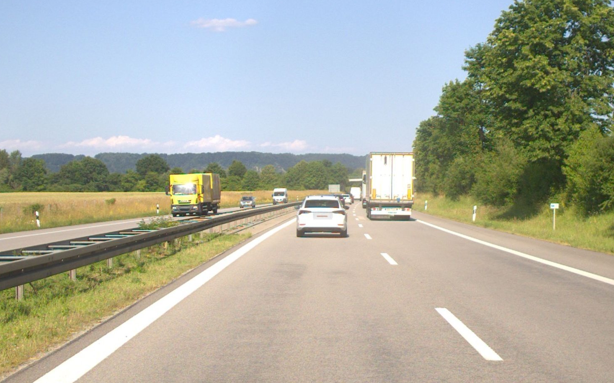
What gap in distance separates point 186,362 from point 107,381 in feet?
4.39

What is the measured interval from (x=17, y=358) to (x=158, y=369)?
1.41 meters

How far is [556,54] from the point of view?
2845 inches

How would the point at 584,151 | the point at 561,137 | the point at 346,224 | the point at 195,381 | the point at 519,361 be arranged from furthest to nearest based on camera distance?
the point at 561,137
the point at 584,151
the point at 346,224
the point at 519,361
the point at 195,381

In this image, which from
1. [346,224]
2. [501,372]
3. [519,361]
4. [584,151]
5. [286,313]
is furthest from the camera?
[584,151]

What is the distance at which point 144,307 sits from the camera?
1843cm

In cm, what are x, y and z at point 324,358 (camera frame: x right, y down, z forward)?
(16, 153, 1322)

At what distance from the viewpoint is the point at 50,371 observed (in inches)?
469

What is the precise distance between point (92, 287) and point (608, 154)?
130 ft

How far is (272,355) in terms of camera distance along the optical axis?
1332 centimetres

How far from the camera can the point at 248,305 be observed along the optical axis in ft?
62.0

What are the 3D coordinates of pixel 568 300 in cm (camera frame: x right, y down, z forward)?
(375, 154, 2048)

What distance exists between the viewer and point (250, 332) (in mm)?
15399

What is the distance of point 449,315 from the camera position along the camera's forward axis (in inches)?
704

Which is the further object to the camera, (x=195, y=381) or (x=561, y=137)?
(x=561, y=137)

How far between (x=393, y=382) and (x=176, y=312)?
6.69m

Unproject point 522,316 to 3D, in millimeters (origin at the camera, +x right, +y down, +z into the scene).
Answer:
(2704, 1560, 18006)

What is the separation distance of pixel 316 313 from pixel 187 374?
6.11 m

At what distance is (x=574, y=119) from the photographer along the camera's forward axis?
237 ft

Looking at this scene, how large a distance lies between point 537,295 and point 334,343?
25.1ft

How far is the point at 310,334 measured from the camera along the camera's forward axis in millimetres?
15320

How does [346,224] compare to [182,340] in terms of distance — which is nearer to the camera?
[182,340]

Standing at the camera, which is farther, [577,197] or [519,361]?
[577,197]
